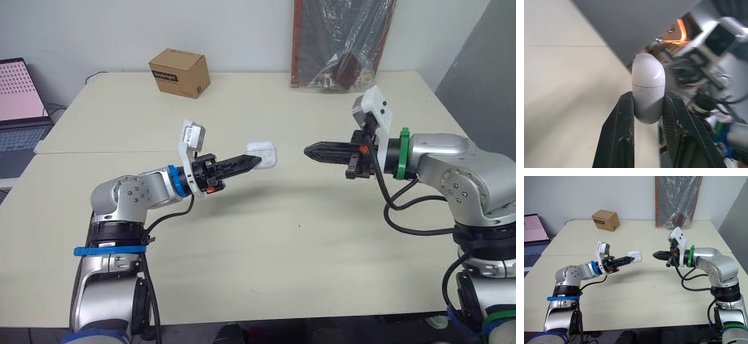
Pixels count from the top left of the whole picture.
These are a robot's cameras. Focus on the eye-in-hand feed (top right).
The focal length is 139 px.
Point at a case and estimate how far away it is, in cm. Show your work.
Position in the image: (648, 87)
Endpoints: (648, 53), (648, 124)
Span in the image = 124 - 53 = 71 px
Physical span ~ 4.4 cm
Distance from the camera = focal length * physical span / span in the image = 139 * 4.4 / 71 = 8.6 cm
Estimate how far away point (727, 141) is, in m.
0.321
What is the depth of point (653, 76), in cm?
7.9
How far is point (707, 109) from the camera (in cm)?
31.6
